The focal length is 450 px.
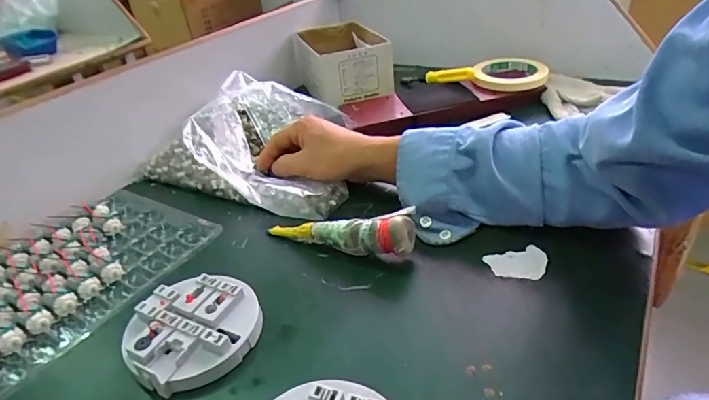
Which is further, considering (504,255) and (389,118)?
(389,118)

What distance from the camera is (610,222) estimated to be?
0.389 metres

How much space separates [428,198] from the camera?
1.389ft

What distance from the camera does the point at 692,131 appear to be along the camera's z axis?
0.297m

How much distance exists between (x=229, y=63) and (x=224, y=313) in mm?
495

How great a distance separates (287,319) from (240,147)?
28.3 centimetres

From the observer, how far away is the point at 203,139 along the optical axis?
17.88 inches

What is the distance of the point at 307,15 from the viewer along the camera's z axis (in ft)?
2.672

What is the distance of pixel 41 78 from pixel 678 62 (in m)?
1.202

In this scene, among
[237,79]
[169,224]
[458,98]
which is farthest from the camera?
[458,98]

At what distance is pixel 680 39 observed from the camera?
0.989ft

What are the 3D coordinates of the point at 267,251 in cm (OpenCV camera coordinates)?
(-8.5, 5.0, 44.1)

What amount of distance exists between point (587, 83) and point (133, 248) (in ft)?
2.080

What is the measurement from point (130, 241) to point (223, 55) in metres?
0.343

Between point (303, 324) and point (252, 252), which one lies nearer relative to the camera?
point (303, 324)

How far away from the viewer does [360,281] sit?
391 mm

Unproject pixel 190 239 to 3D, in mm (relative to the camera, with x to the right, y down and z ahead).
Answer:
(-169, 40, 462)

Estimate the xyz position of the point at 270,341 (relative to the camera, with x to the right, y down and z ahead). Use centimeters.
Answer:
(-6.5, 11.0, 34.9)

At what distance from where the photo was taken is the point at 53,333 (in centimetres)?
37.2

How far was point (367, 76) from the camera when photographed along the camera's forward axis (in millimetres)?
678

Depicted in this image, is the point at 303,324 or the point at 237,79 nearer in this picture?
the point at 303,324

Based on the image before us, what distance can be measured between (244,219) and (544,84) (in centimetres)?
46.0

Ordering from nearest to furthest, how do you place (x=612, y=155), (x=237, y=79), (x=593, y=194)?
(x=612, y=155)
(x=593, y=194)
(x=237, y=79)
